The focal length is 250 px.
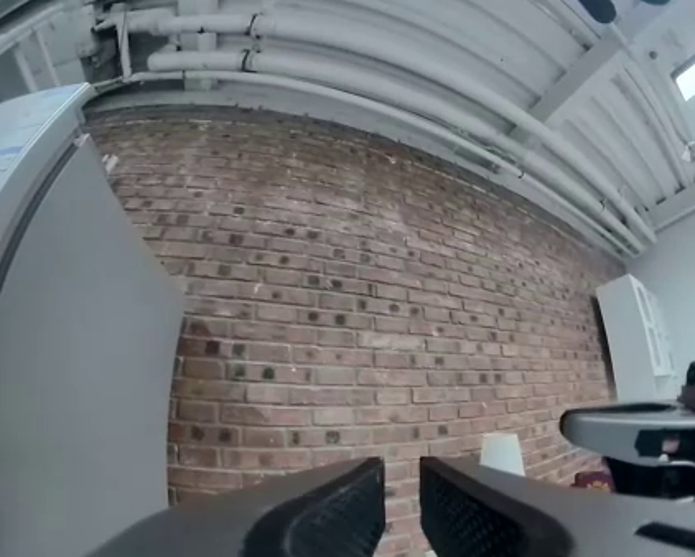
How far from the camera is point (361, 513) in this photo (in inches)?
2.73

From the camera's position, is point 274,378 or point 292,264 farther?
point 292,264

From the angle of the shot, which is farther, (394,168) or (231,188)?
(394,168)

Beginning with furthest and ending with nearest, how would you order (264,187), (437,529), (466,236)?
(466,236), (264,187), (437,529)

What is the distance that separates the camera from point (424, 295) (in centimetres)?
88.6

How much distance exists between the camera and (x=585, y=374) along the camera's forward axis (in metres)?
0.905

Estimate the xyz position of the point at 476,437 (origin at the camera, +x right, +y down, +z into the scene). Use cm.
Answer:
(44.1, 55.0, 66.4)

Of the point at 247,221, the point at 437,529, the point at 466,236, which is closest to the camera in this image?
the point at 437,529

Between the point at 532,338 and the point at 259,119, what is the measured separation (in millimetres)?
1671

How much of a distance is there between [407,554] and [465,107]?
6.911 feet

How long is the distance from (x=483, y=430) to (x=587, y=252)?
185.1 centimetres

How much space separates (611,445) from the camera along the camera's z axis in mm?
78

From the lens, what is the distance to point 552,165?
117.7 cm

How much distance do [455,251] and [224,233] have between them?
0.901m

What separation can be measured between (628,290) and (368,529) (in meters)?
1.899

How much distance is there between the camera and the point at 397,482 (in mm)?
564

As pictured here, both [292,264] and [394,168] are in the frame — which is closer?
[292,264]

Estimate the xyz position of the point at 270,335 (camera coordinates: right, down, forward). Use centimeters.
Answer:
(-22.7, 15.9, 71.2)

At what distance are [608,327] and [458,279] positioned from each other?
1201mm

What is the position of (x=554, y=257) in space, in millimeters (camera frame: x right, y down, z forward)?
(1291, -193, 1257)

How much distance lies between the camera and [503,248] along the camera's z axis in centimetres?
113.7

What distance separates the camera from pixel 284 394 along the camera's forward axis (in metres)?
0.640

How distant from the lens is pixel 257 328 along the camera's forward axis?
2.340 feet
